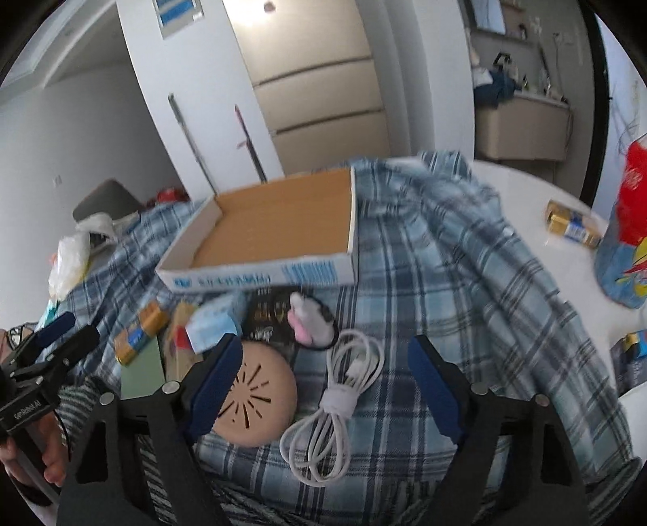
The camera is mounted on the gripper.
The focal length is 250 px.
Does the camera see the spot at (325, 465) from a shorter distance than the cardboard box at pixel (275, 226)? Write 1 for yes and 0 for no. 1
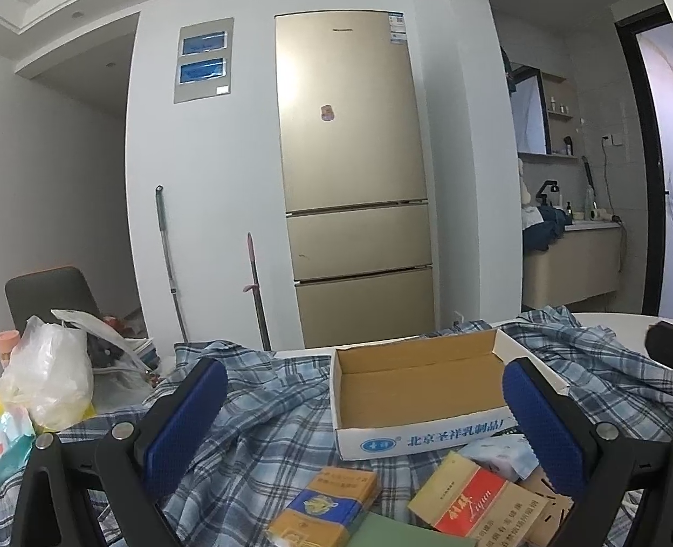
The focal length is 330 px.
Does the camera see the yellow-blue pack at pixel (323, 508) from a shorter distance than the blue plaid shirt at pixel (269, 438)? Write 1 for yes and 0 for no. 1
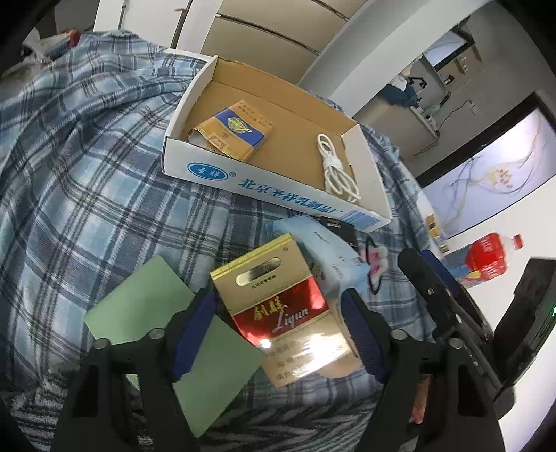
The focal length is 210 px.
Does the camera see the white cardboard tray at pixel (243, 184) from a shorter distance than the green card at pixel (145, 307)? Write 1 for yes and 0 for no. 0
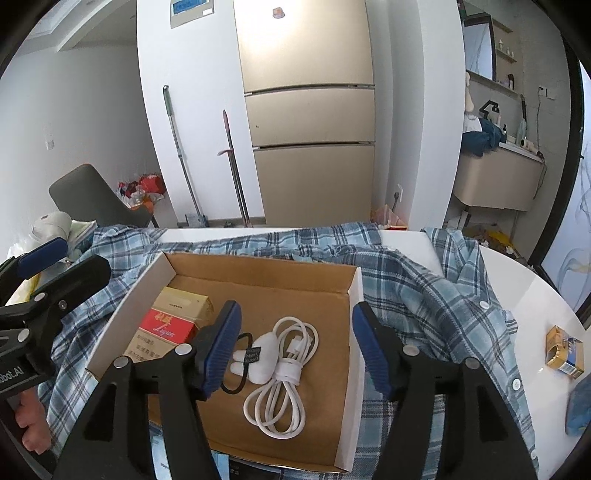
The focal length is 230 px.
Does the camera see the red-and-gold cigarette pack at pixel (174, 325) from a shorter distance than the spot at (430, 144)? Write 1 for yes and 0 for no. 1
